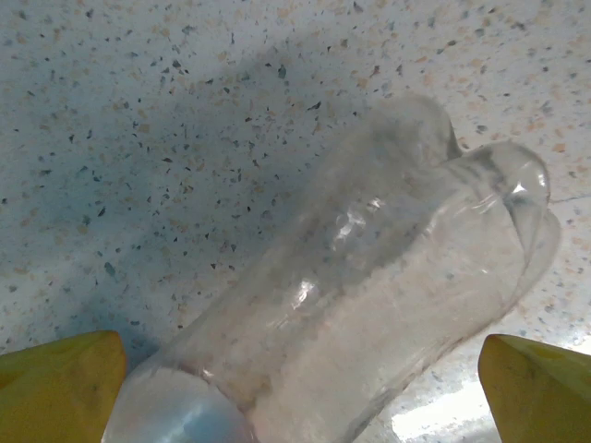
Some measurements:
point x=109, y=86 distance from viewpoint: 4.9 inches
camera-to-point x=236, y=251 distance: 5.2 inches
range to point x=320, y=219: 5.1 inches
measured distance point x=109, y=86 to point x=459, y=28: 4.9 inches
